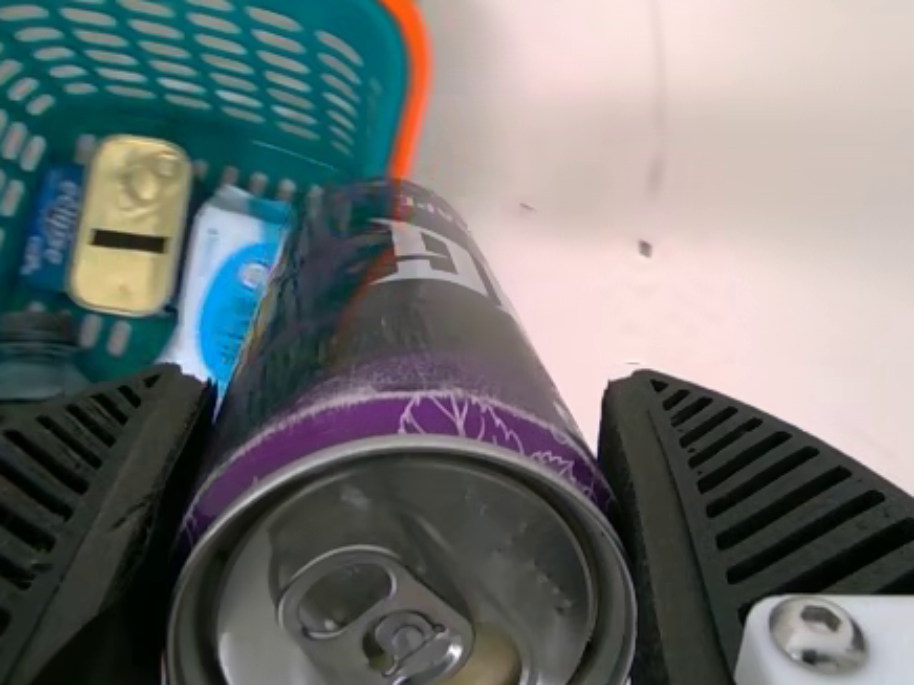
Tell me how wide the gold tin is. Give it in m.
0.058
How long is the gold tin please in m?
0.100
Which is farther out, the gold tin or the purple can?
gold tin
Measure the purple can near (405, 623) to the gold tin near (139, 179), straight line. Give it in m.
0.419
